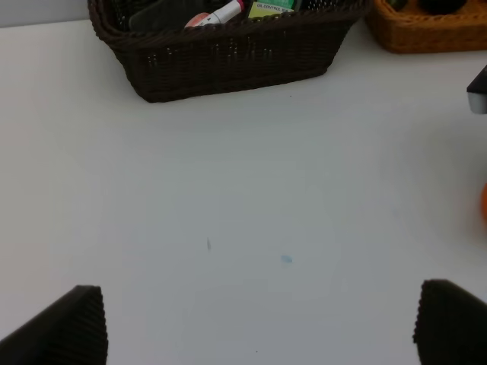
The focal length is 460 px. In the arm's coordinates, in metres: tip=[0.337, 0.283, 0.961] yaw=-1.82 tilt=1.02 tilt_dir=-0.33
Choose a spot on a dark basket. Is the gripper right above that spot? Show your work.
Dark basket: pixel (229, 61)
Where the gripper would land: below the picture
Error right in the picture ≈ 0.007 m
Error up in the picture ≈ 0.356 m
Picture right, in the arm's axes = (cos(yaw), sin(yaw)) = (cos(-1.82), sin(-1.82)) = (-0.247, -0.969)
Picture up, in the arm's axes = (-sin(yaw), cos(yaw)) = (0.969, -0.247)
Move = error right × picture right + error up × picture up = 0.007 × (-0.247, -0.969) + 0.356 × (0.969, -0.247) = (0.343, -0.095) m
Goal = tip + move = (0.337, 0.283) + (0.343, -0.095) = (0.680, 0.188) m
Distance to move = √(0.343² + (-0.095)²) = 0.356 m
Lined up (within 0.02 m)? 0.356 ≥ 0.02, so no
